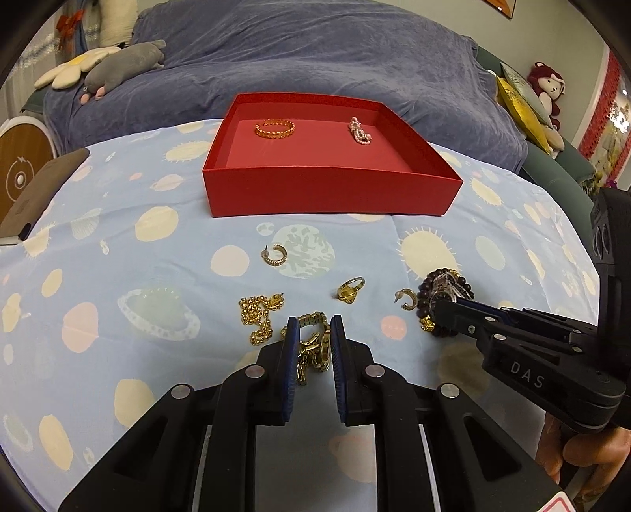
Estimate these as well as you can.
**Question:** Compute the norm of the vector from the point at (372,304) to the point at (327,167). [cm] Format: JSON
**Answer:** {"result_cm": 10.7}

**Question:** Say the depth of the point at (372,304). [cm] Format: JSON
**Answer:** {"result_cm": 17.1}

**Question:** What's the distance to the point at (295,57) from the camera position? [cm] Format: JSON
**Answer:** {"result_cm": 75.3}

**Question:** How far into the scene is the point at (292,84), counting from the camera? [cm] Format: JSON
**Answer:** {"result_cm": 61.3}

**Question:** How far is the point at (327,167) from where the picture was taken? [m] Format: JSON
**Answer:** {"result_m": 0.176}

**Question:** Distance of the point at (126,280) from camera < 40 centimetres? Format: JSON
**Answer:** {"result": true}

